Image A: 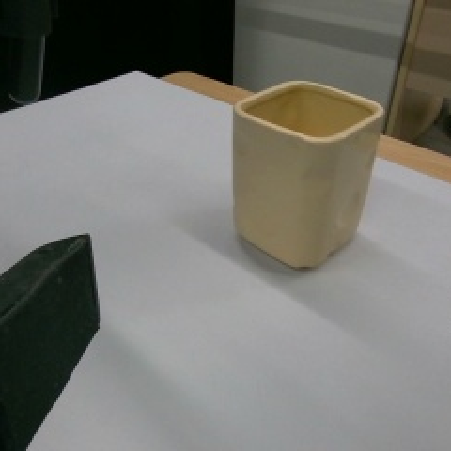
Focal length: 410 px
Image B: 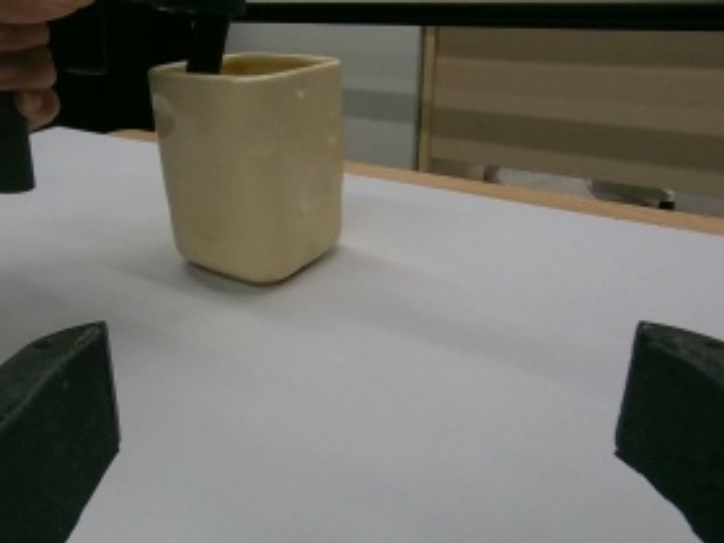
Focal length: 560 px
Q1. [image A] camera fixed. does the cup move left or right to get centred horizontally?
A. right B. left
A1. B. left

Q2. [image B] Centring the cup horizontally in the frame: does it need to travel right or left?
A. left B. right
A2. B. right

